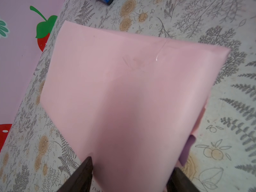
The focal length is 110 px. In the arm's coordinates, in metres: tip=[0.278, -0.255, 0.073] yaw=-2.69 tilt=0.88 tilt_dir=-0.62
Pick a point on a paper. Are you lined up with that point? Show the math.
Paper: pixel (129, 86)
Going straight down, the gripper lands at: (128, 163)
Error right in the image ≈ 0.012 m
Error up in the image ≈ 0.057 m
Image right, in the arm's axes = (cos(yaw), sin(yaw)) = (cos(-2.69), sin(-2.69)) = (-0.900, -0.436)
Image up, in the arm's axes = (-sin(yaw), cos(yaw)) = (0.436, -0.900)
Move = error right × image right + error up × image up = 0.012 × (-0.900, -0.436) + 0.057 × (0.436, -0.900) = (0.014, -0.057) m
Goal = tip + move = (0.278, -0.255) + (0.014, -0.057) = (0.292, -0.312) m
Length of the move = √(0.014² + (-0.057)²) = 0.059 m
Lined up (within 0.02 m)? 0.059 ≥ 0.02, so no
